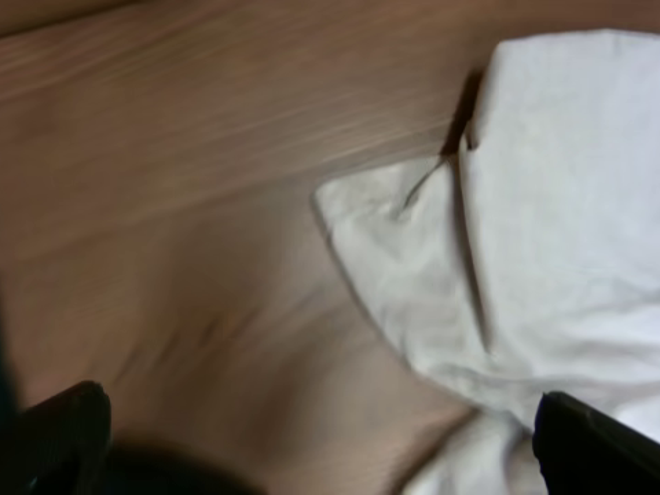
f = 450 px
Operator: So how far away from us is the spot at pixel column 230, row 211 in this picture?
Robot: 346 mm
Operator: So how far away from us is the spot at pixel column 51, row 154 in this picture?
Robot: 340 mm
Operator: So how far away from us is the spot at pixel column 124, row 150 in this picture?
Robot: 343 mm
